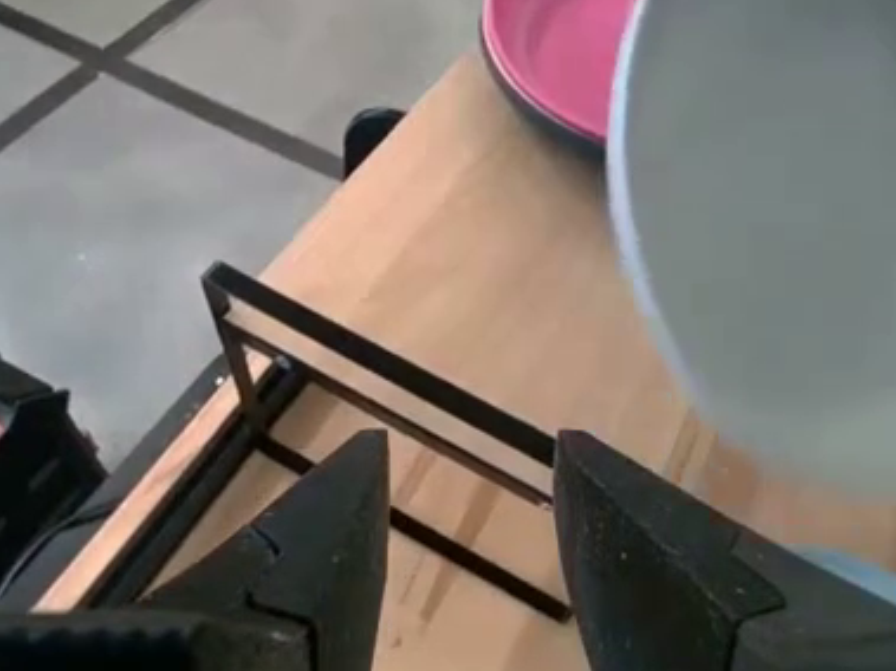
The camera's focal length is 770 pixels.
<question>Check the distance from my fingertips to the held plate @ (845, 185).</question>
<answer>200 mm</answer>
